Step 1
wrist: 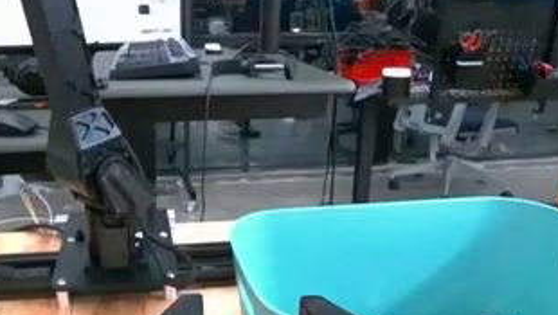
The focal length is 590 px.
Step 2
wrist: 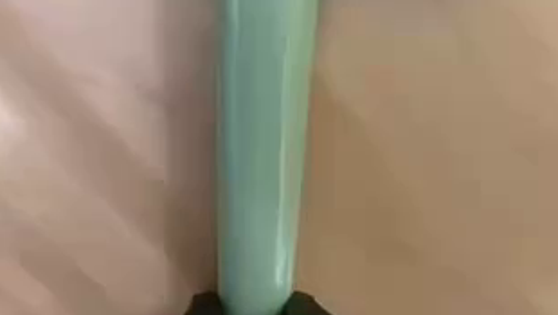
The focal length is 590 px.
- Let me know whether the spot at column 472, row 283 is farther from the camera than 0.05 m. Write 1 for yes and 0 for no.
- 1
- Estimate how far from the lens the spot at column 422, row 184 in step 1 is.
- 3.51 m, roughly.
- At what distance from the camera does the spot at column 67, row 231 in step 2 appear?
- Close to 0.11 m.
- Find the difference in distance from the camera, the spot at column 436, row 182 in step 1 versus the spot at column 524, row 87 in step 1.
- 1.26 m, approximately.
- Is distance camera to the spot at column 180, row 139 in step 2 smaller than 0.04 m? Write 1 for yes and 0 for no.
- 0
